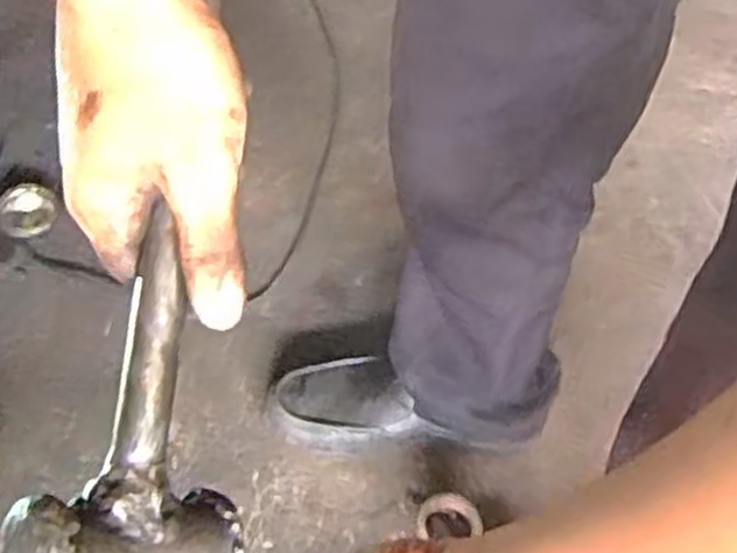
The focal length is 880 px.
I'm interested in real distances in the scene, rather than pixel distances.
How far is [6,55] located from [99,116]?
1083 mm

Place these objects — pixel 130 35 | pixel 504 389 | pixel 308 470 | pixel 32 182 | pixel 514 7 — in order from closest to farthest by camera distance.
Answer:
pixel 130 35
pixel 514 7
pixel 504 389
pixel 308 470
pixel 32 182

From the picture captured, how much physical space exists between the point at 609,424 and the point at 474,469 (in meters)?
0.17

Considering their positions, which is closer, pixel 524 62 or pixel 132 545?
pixel 132 545

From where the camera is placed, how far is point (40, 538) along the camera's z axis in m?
0.31

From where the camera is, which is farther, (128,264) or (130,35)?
(128,264)

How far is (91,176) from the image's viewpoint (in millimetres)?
329

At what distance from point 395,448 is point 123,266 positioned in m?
0.69

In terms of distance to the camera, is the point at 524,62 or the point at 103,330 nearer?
the point at 524,62

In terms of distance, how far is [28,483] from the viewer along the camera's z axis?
3.003 feet

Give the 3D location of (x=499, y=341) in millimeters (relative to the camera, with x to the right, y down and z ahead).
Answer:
(115, 57, 800)

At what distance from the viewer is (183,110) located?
0.31m

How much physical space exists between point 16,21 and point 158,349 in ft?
3.72

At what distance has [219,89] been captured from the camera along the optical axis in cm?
31.4

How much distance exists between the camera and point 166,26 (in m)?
0.31

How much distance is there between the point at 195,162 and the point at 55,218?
86.1 cm

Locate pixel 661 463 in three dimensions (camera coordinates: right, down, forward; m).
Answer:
(0.103, 0.066, 0.326)

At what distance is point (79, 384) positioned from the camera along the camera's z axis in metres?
0.99

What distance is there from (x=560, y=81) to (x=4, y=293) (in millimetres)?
747

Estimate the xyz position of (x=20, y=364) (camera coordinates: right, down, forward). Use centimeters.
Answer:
(-40.5, 10.2, 100.5)

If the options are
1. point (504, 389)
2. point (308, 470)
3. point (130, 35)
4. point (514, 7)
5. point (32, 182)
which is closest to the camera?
point (130, 35)

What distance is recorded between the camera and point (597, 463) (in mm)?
996

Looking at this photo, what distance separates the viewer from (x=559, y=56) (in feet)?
1.96
